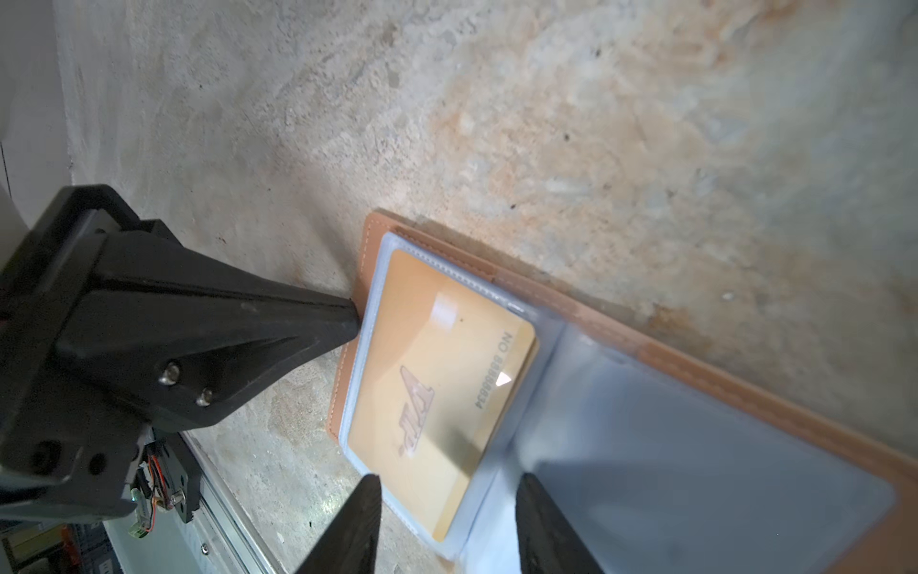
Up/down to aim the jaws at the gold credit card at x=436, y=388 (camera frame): up
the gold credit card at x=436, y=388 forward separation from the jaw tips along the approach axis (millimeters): 22
